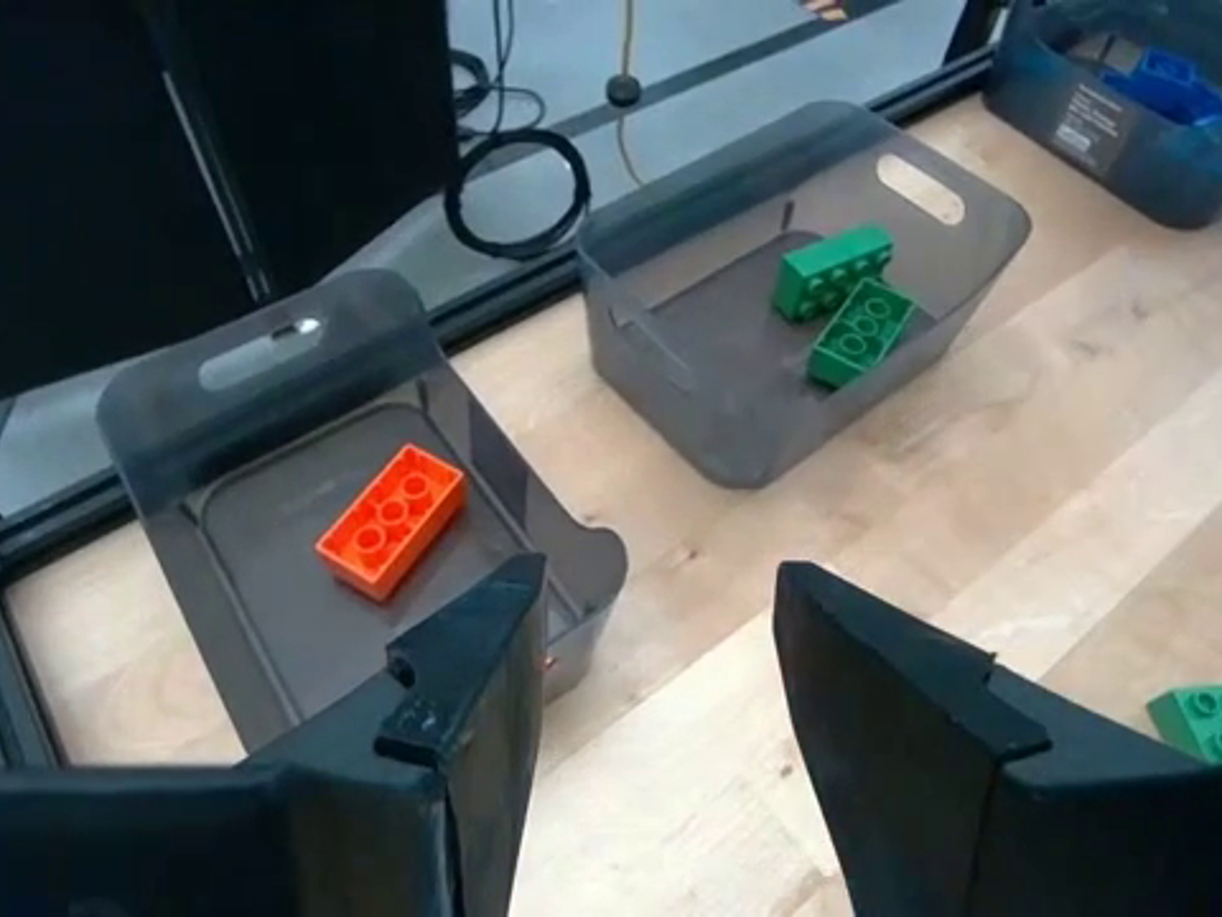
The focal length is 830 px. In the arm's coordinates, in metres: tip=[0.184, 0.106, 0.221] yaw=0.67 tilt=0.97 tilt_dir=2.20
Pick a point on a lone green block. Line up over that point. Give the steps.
Lone green block: pixel (1215, 722)
Going straight down, the gripper lands at: (581, 896)
Gap right in the image ≈ 0.250 m
Gap up in the image ≈ 0.058 m
Image right, in the arm's axes = (cos(yaw), sin(yaw)) = (cos(0.67), sin(0.67)) = (0.784, 0.621)
Image up, in the arm's axes = (-sin(yaw), cos(yaw)) = (-0.621, 0.784)
Move = gap right × image right + gap up × image up = 0.250 × (0.784, 0.621) + 0.058 × (-0.621, 0.784) = (0.160, 0.201) m
Goal = tip + move = (0.184, 0.106) + (0.160, 0.201) = (0.344, 0.307) m
Length of the move = √(0.160² + 0.201²) = 0.257 m
Already lined up (within 0.02 m)? 0.257 ≥ 0.02, so no
